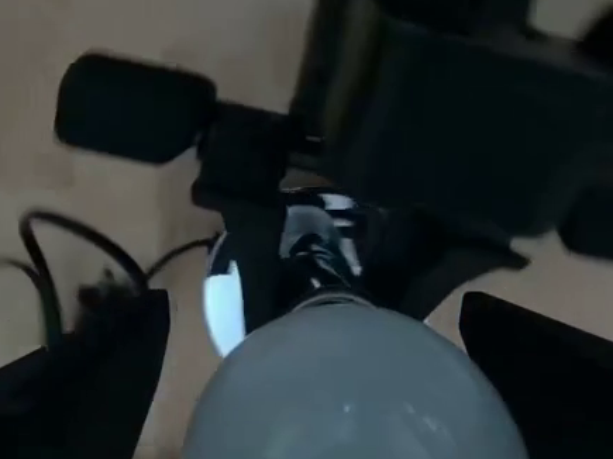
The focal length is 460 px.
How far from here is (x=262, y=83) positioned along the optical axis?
210 mm

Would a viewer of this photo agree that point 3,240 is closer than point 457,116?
No

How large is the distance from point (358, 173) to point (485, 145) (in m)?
0.023

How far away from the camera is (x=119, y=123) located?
12.1 cm

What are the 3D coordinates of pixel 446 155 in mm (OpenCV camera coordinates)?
(26, -14, 87)

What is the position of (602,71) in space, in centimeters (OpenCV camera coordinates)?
(5.1, -2.8, 8.4)

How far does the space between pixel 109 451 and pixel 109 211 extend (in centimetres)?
16.4

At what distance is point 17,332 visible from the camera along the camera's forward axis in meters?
0.227

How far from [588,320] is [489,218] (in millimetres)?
170

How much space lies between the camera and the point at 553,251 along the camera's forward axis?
0.732ft

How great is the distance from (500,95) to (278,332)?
0.057m

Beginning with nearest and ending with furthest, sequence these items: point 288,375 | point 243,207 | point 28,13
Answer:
point 288,375
point 243,207
point 28,13

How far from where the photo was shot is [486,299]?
0.102 meters

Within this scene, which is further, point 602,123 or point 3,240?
point 3,240

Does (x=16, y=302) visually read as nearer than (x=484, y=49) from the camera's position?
No

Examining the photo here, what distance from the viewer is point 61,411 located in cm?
6.1

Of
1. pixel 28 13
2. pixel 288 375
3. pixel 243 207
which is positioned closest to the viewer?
pixel 288 375

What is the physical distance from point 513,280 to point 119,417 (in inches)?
7.72

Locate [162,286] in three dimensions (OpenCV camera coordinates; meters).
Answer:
(-0.072, 0.029, 0.224)

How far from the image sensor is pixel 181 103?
0.404 feet

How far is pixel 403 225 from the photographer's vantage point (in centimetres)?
15.2

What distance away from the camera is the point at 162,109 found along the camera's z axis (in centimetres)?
12.2

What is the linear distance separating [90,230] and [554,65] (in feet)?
0.678
